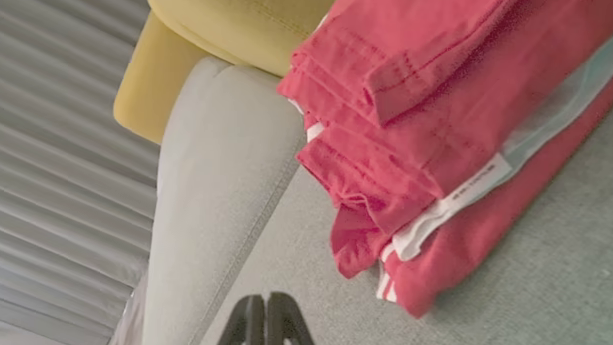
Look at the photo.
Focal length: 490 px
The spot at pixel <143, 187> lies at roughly 387.8 centimetres from the camera.
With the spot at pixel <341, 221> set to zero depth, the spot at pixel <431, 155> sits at -5.2 centimetres.
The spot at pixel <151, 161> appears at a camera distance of 383.2 centimetres.
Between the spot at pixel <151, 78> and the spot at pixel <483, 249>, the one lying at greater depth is the spot at pixel <151, 78>.
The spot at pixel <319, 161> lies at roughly 28.6 centimetres from the camera.
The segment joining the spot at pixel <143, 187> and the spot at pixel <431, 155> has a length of 393.8 centimetres.
